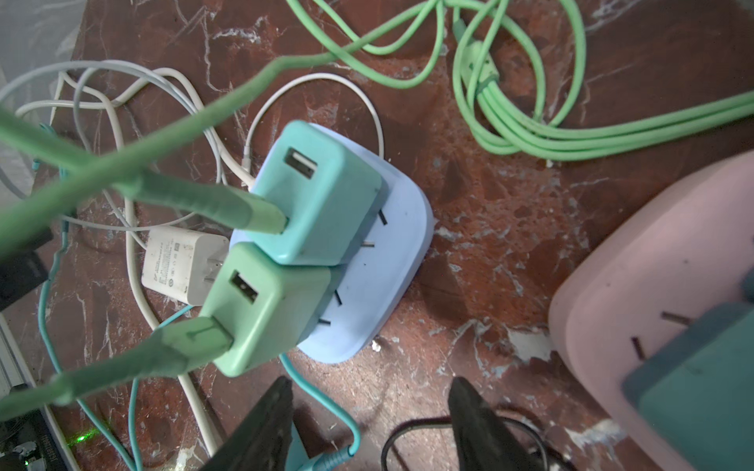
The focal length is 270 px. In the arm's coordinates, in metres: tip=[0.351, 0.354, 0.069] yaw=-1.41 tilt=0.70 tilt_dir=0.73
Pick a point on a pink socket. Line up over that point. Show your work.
Pink socket: pixel (652, 285)
Going straight down, the gripper lands at: (407, 345)
Gap right in the image: about 0.091 m
Gap up in the image: about 0.034 m
Image right, in the arm's axes = (cos(yaw), sin(yaw)) = (cos(-1.41), sin(-1.41)) = (0.160, -0.987)
Image up, in the arm's axes = (-sin(yaw), cos(yaw)) = (0.987, 0.160)
Move = gap right * image right + gap up * image up = 0.091 * (0.160, -0.987) + 0.034 * (0.987, 0.160) = (0.048, -0.084) m
Goal = tip + move = (0.351, 0.354) + (0.048, -0.084) = (0.399, 0.270) m
Length of the move = sqrt(0.048^2 + (-0.084)^2) = 0.097 m
Lined up before the move (within 0.02 m)? 0.097 >= 0.02, so no
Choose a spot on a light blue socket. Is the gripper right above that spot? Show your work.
Light blue socket: pixel (392, 260)
Going straight down, the gripper lands at: (407, 345)
Gap right in the image: about 0.004 m
Gap up in the image: about 0.042 m
Image right, in the arm's axes = (cos(yaw), sin(yaw)) = (cos(-1.41), sin(-1.41)) = (0.160, -0.987)
Image up, in the arm's axes = (-sin(yaw), cos(yaw)) = (0.987, 0.160)
Move = gap right * image right + gap up * image up = 0.004 * (0.160, -0.987) + 0.042 * (0.987, 0.160) = (0.042, 0.003) m
Goal = tip + move = (0.351, 0.354) + (0.042, 0.003) = (0.393, 0.357) m
Length of the move = sqrt(0.042^2 + 0.003^2) = 0.042 m
Lined up (within 0.02 m)? 0.042 >= 0.02, so no
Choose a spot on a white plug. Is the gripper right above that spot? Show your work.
White plug: pixel (183, 265)
Going straight down, the gripper lands at: (407, 345)
Gap right in the image: about -0.144 m
Gap up in the image: about 0.042 m
Image right, in the arm's axes = (cos(yaw), sin(yaw)) = (cos(-1.41), sin(-1.41)) = (0.160, -0.987)
Image up, in the arm's axes = (-sin(yaw), cos(yaw)) = (0.987, 0.160)
Move = gap right * image right + gap up * image up = -0.144 * (0.160, -0.987) + 0.042 * (0.987, 0.160) = (0.018, 0.149) m
Goal = tip + move = (0.351, 0.354) + (0.018, 0.149) = (0.369, 0.503) m
Length of the move = sqrt(0.018^2 + 0.149^2) = 0.150 m
Lined up (within 0.02 m)? 0.150 >= 0.02, so no
